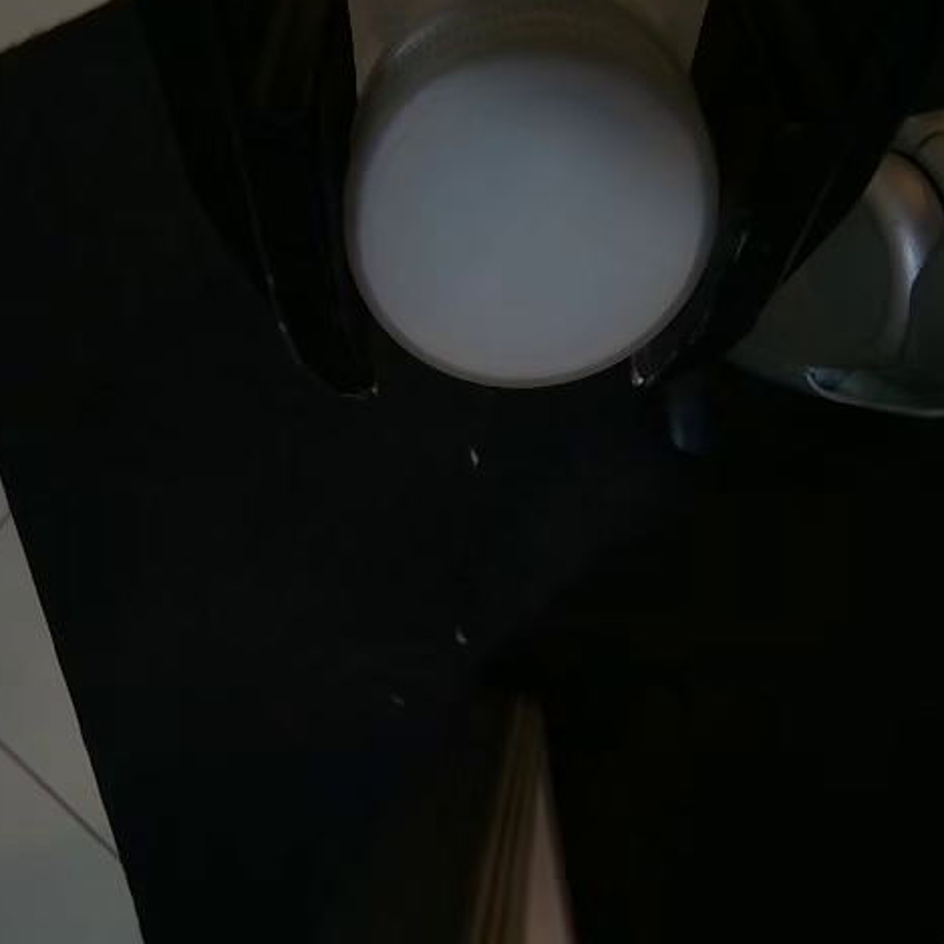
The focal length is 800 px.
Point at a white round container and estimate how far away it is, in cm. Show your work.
Location: (530, 210)
Opposite edges: (347, 185), (717, 185)
Apparent span = 717 - 347 = 370 px
Real span ≈ 3.5 cm
Depth = focal length × real span / apparent span = 800 × 3.5 / 370 = 7.6 cm
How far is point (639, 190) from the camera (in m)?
0.074
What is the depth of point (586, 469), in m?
0.573
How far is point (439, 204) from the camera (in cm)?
7.5
